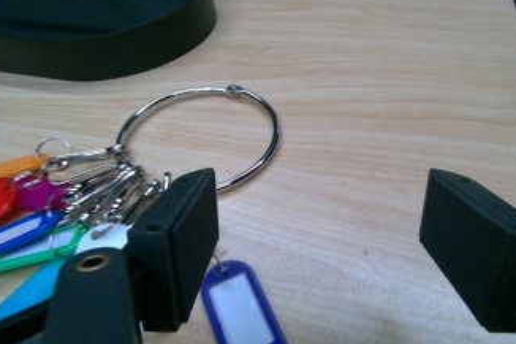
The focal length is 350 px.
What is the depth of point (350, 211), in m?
0.152
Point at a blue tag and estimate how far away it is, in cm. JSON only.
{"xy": [244, 314], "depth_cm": 12.2}
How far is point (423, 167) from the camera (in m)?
0.167
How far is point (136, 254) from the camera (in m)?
0.068
